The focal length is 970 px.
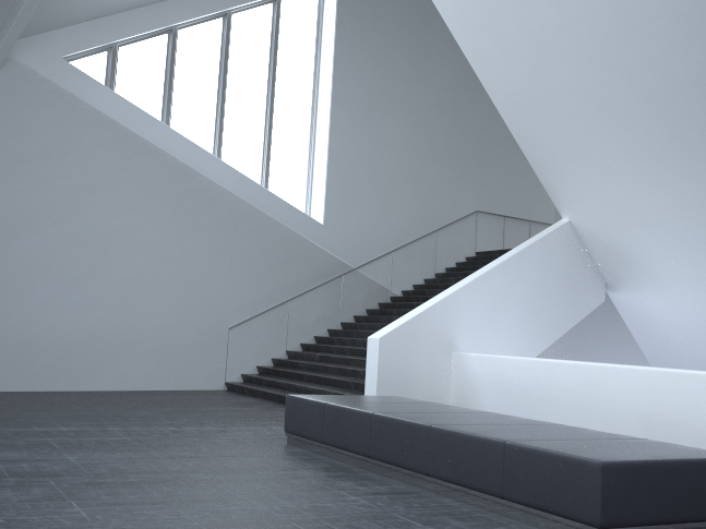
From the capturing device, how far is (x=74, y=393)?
17798 mm

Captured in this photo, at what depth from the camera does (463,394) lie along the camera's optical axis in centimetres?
1523

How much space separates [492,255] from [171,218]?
841 cm

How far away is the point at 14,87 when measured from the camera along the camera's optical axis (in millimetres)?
17592

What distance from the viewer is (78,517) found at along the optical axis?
6.86 m

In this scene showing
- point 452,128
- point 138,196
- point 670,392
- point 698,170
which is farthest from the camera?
point 452,128

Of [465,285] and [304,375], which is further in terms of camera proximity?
[304,375]

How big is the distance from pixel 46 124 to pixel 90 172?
3.87 feet

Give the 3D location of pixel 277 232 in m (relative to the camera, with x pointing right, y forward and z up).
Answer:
(-1.64, 21.32, 0.70)

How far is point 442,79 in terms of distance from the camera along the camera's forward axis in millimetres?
24791

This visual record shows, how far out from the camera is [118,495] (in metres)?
7.74

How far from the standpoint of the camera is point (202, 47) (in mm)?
20821

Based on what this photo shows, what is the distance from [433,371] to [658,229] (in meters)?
4.49

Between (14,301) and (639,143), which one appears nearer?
(639,143)

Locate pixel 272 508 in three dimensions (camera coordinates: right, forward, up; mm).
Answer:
(-598, 7431, -1828)

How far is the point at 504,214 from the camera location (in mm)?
26325

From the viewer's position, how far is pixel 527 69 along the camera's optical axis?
49.0 feet

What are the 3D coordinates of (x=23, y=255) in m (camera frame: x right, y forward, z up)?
(-5.84, 17.69, 0.17)

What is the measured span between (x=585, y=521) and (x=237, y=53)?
16713 mm

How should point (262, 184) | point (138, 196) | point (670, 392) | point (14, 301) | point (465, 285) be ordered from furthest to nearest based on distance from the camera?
point (262, 184) → point (138, 196) → point (14, 301) → point (465, 285) → point (670, 392)

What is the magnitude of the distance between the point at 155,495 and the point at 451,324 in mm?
8460

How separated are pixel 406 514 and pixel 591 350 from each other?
764 inches

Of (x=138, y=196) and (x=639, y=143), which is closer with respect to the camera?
(x=639, y=143)
